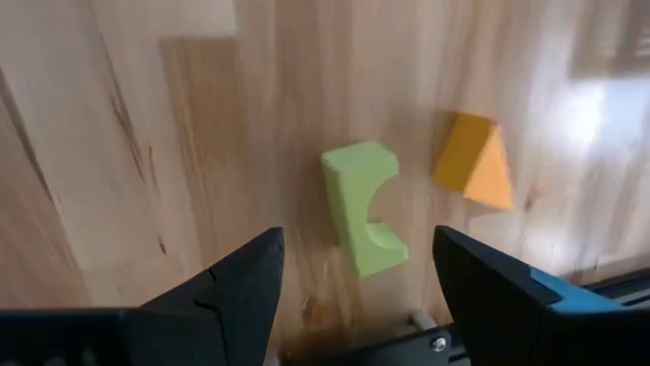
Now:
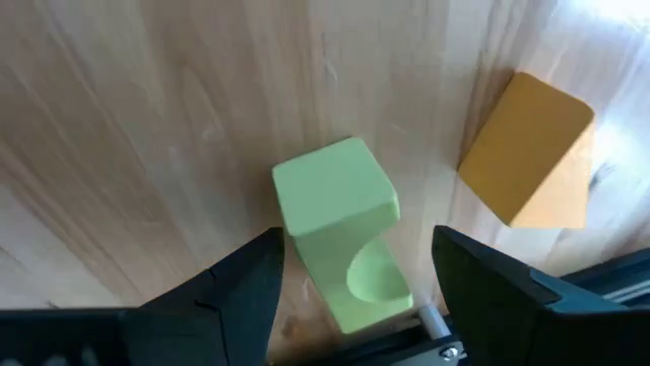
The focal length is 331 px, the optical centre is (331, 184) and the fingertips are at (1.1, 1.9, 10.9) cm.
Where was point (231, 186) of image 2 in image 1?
[293, 166]
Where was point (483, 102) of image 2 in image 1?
[441, 132]
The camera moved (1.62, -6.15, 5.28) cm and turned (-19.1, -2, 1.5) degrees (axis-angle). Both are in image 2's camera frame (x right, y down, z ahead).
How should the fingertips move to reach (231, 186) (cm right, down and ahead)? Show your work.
Same point in image 1: (293, 166)
Lens distortion: small
With the camera's turn undone = (293, 166) rotated by (19.1, 2, -1.5) degrees = (300, 50)
Parallax in y = 50 - 186 = -136 px
Pixels from centre = 50 - 184 = -134 px
Depth = (focal length × move down - pixels from centre × move ahead) / parallax = (331 × (-6.15) - (-134) × 5.28) / (-136) = (-2035.65 - (-707.52)) / (-136) = -1328.13 / (-136) = 9.8 cm
Right of the camera = (x - centre x) × depth / focal length = (231 - 331) × 9.8 / 331 = -3.0 cm
Down from the camera = (y - centre y) × depth / focal length = (186 - 184) × 9.8 / 331 = 0.1 cm
Offset = (right, down, depth) - fingertips = (-3.0, 0.1, 9.8) - (1.1, 1.9, 10.9) = (-4.1, -1.8, -1.1) cm
Would closing now pinch that exact spot? no
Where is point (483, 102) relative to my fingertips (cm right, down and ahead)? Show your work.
Same point in image 1: (441, 132)
Lens distortion: small
With the camera's turn undone = (441, 132) rotated by (19.1, 2, -1.5) degrees = (465, 3)
Parallax in y = 3 - 102 = -99 px
Pixels from centre = 3 - 184 = -181 px
Depth = (focal length × move down - pixels from centre × move ahead) / parallax = (331 × (-6.15) - (-181) × 5.28) / (-99) = (-2035.65 - (-955.68)) / (-99) = -1079.97 / (-99) = 10.9 cm
Right of the camera = (x - centre x) × depth / focal length = (483 - 331) × 10.9 / 331 = 5.0 cm
Down from the camera = (y - centre y) × depth / focal length = (102 - 184) × 10.9 / 331 = -2.7 cm
Offset = (right, down, depth) - fingertips = (5.0, -2.7, 10.9) - (1.1, 1.9, 10.9) = (3.9, -4.6, 0.0) cm
Would closing now pinch that exact spot? no
